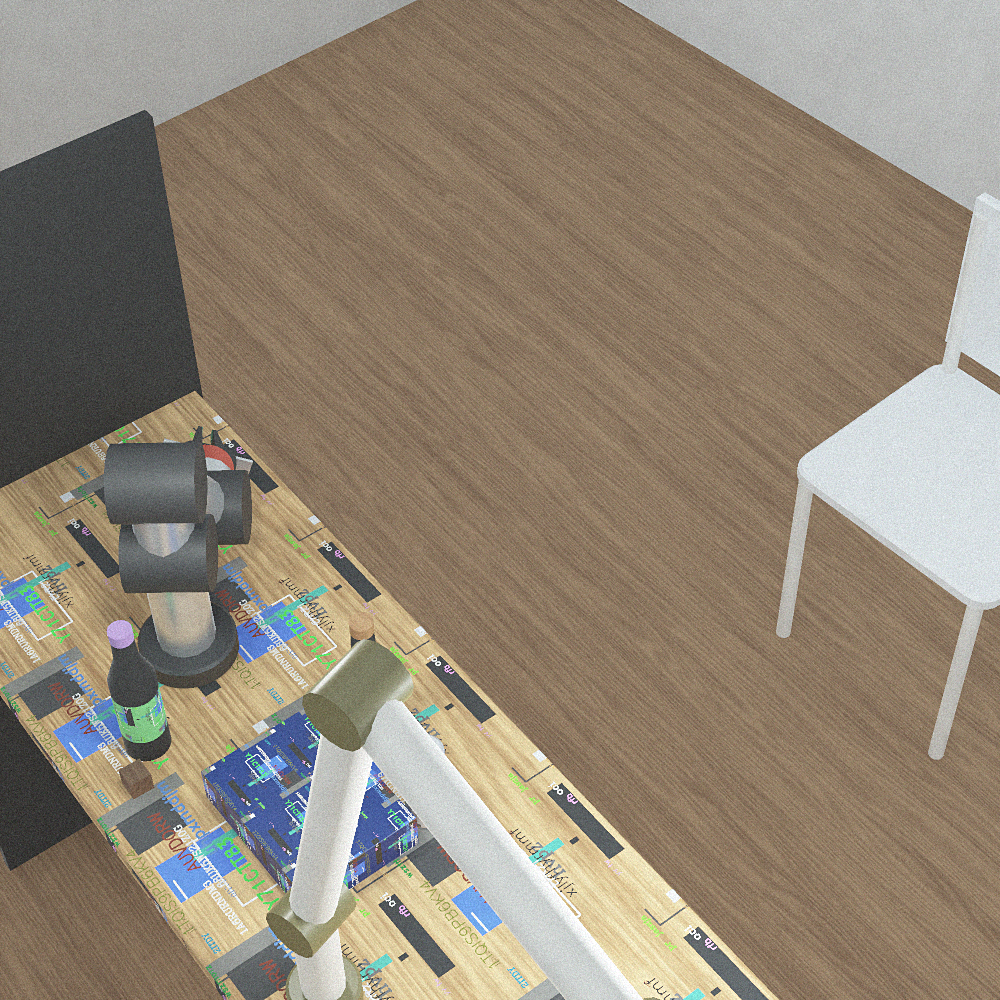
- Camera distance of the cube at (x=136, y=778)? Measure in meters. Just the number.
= 2.36
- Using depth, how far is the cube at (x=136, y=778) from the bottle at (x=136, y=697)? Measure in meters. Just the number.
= 0.12
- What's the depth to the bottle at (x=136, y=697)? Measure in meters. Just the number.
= 2.31
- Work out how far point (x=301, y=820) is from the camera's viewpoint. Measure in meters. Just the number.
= 2.28
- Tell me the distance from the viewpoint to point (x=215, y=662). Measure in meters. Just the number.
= 2.47
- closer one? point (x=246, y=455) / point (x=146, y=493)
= point (x=146, y=493)
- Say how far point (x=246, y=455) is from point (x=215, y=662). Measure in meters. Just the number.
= 0.41
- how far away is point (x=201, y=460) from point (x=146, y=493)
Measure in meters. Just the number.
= 0.09
